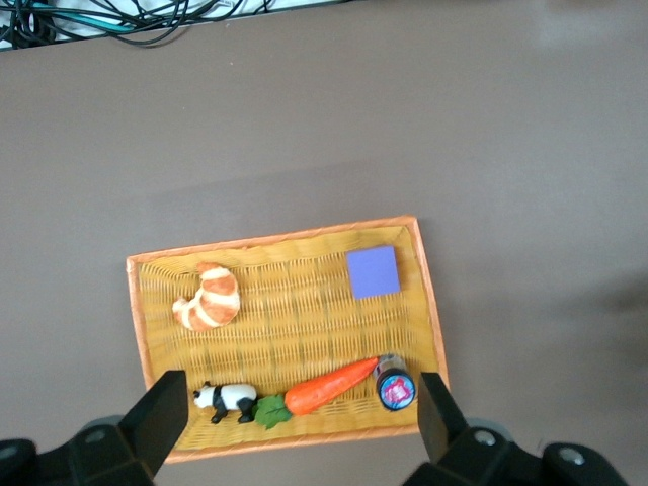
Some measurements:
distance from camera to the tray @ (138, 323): 524 mm.
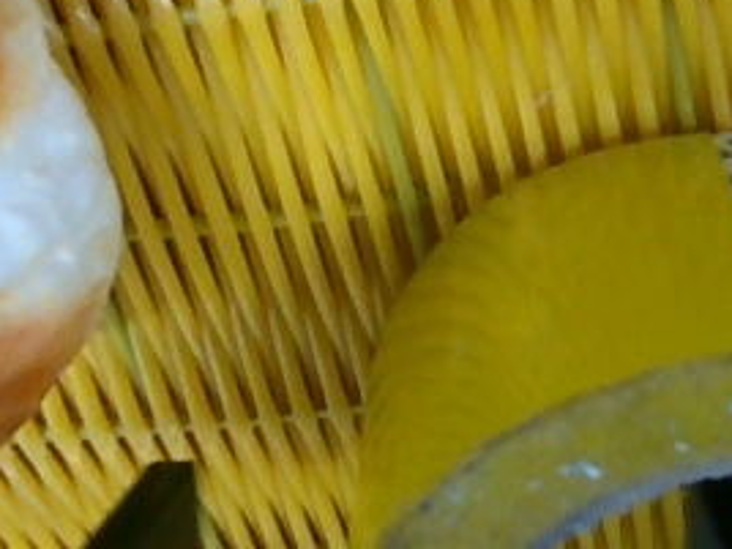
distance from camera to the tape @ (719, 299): 117 mm.
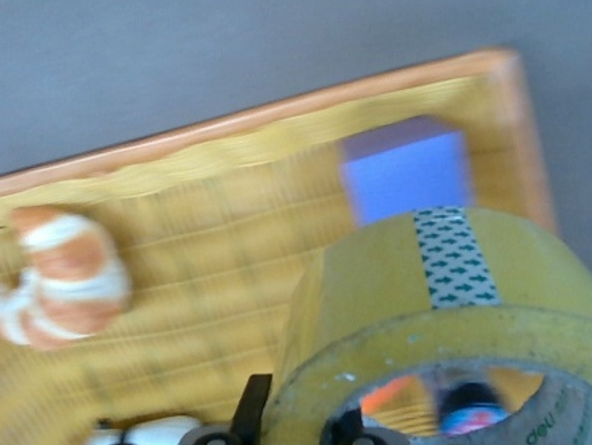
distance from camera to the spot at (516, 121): 270 mm.
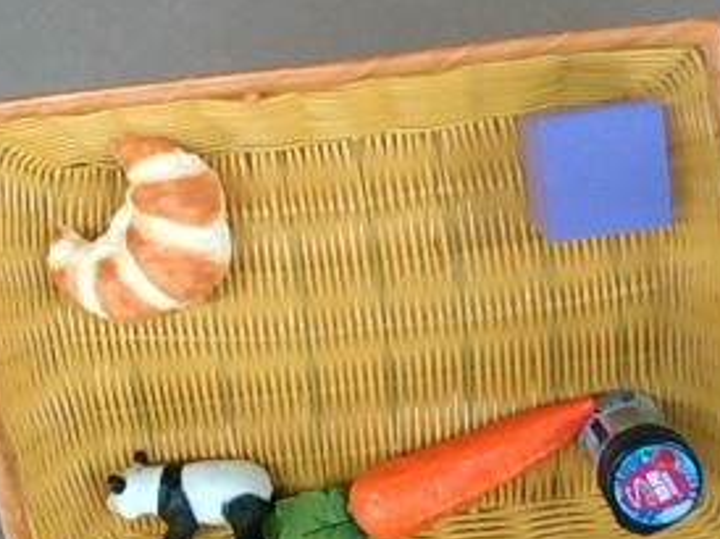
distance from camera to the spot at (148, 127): 519 mm.
